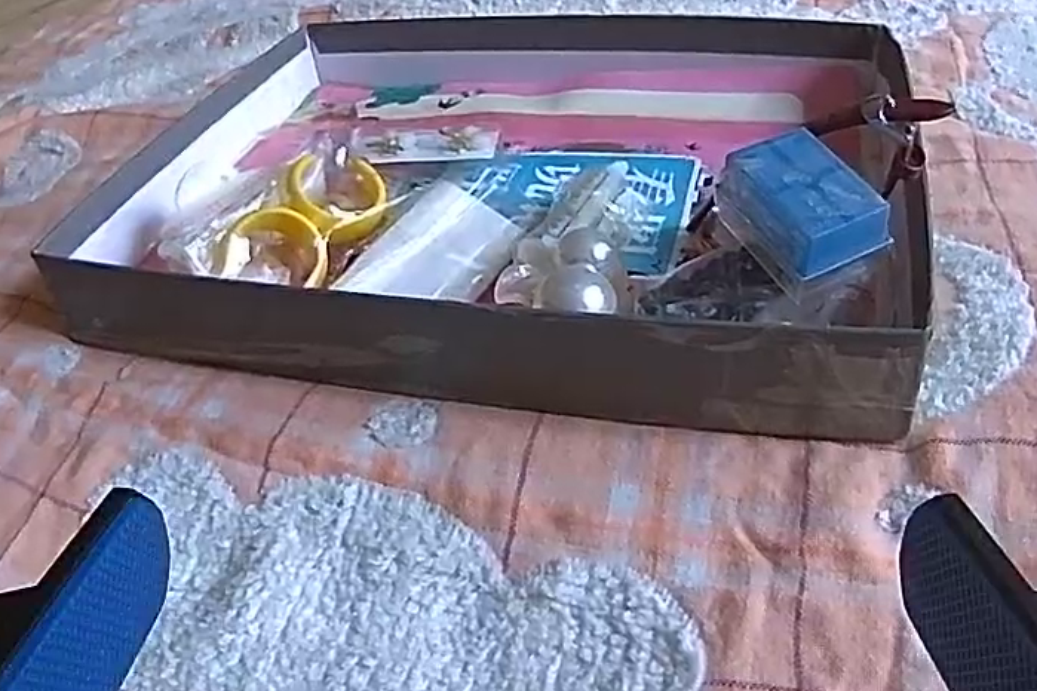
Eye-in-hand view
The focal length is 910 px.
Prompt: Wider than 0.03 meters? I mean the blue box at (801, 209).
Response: yes

